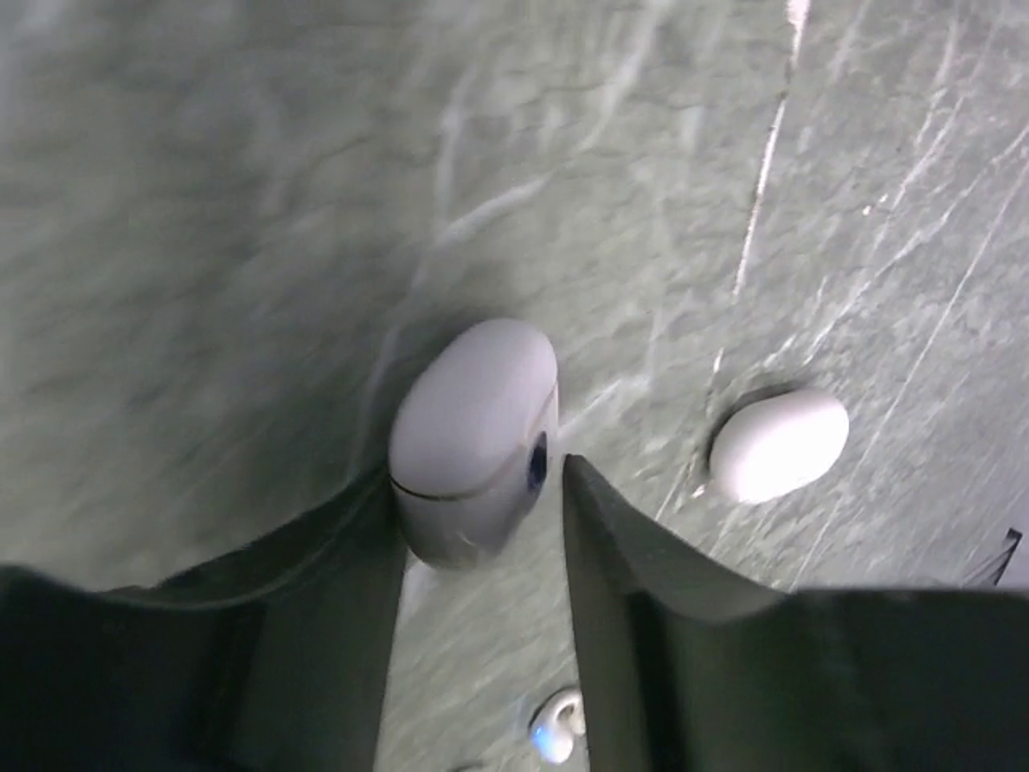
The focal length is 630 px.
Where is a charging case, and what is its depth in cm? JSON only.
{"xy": [473, 441], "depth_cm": 12.0}
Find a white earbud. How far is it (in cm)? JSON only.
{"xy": [558, 724], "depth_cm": 23.5}
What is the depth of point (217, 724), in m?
0.061
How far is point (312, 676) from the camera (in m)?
0.082
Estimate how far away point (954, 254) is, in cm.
29.2
